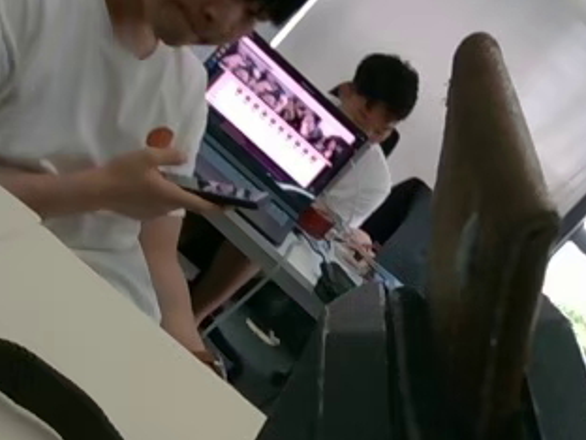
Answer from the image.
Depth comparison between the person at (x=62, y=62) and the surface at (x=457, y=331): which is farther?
the person at (x=62, y=62)
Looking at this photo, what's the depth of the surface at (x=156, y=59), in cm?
about 105 cm
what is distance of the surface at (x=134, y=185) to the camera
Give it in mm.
about 928 mm
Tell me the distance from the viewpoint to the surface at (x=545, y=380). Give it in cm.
about 6 cm
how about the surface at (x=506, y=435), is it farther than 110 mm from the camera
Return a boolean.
false
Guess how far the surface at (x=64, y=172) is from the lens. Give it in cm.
about 98 cm
